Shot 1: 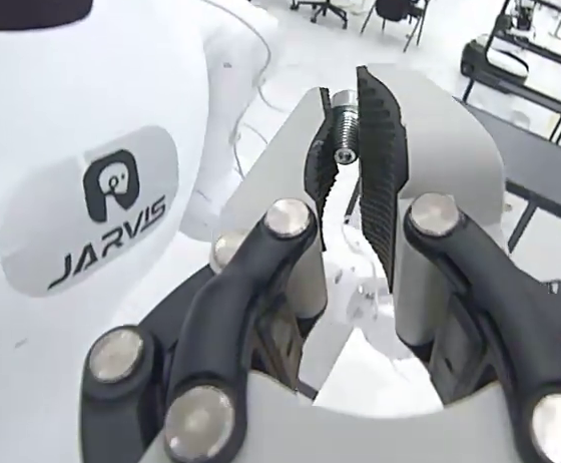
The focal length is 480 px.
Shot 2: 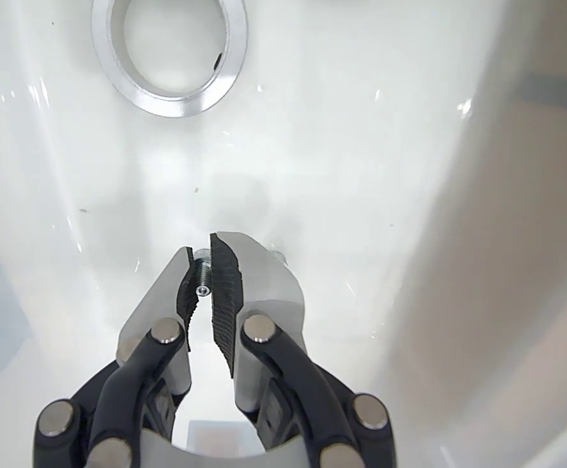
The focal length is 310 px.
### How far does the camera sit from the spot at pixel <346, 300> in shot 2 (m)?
0.180 metres

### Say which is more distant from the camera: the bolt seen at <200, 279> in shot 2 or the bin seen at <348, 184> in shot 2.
The bin

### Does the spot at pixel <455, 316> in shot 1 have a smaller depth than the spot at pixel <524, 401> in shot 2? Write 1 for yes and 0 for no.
1

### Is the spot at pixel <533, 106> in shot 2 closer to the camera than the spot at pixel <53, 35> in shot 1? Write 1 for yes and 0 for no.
1

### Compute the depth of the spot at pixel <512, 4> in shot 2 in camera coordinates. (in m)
0.115 metres

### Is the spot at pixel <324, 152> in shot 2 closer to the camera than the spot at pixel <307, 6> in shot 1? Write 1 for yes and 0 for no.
1

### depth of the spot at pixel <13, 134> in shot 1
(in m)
0.216 metres

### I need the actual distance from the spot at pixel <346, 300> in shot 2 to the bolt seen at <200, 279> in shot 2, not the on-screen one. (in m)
0.094 metres

